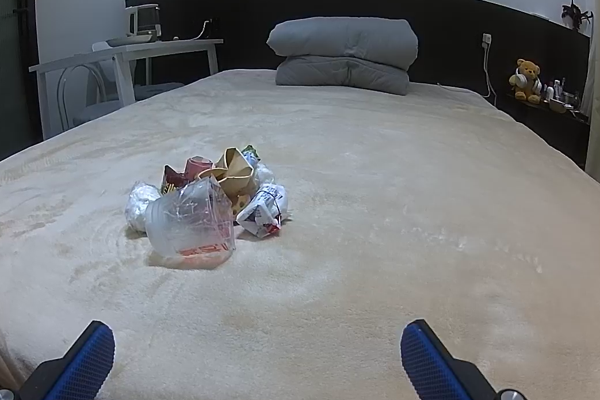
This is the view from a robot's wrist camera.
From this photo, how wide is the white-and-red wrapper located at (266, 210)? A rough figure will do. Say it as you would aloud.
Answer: four centimetres
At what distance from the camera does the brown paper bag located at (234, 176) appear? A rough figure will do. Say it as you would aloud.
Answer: forty-one centimetres
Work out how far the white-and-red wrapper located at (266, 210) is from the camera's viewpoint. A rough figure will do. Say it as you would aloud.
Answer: thirty-six centimetres
